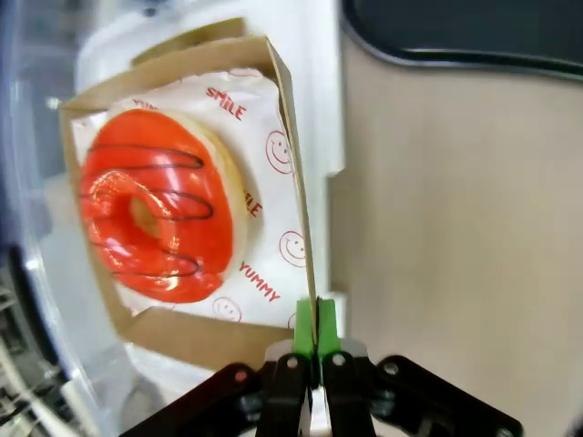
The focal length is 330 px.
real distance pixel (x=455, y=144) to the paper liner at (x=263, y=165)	16.9 cm
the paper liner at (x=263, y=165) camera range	13.3 cm
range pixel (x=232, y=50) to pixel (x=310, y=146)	15.7 cm
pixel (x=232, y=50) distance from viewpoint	10.8 cm
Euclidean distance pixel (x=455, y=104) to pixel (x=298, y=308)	19.2 cm
